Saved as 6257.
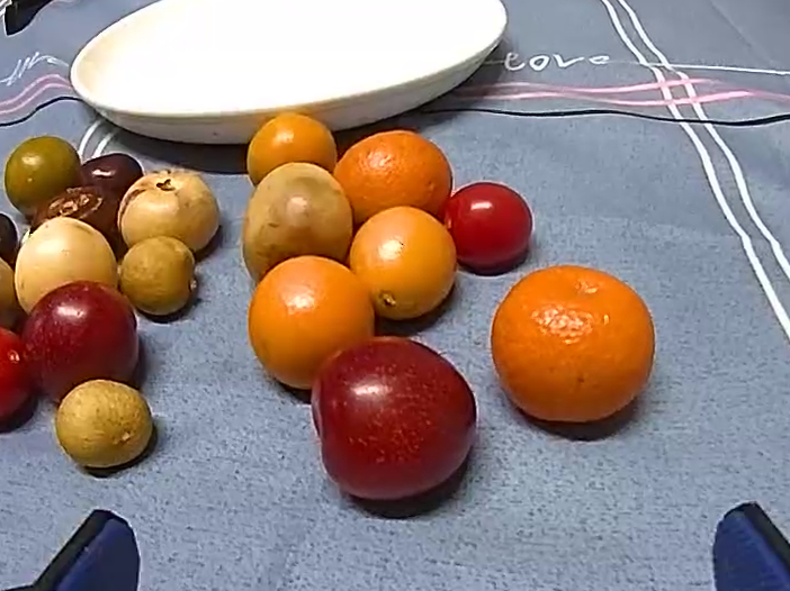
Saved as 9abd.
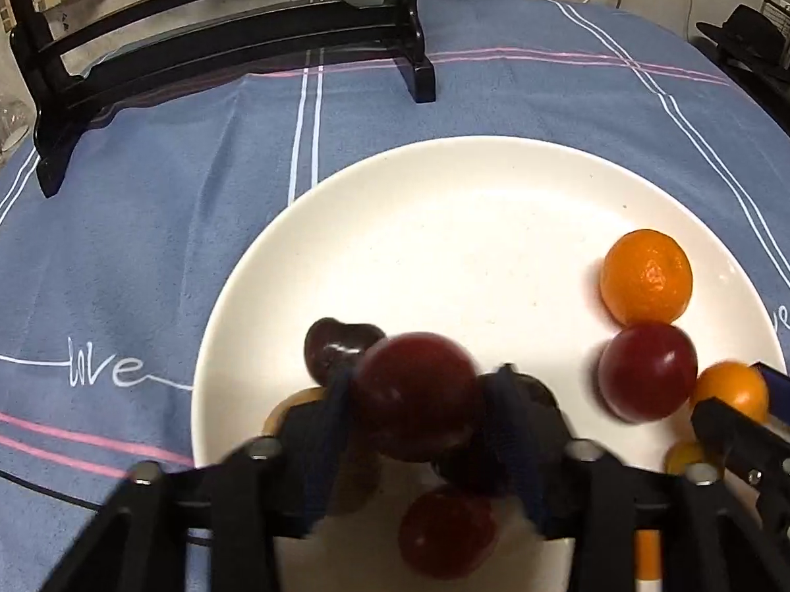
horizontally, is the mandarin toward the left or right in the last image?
right
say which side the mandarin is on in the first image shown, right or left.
right
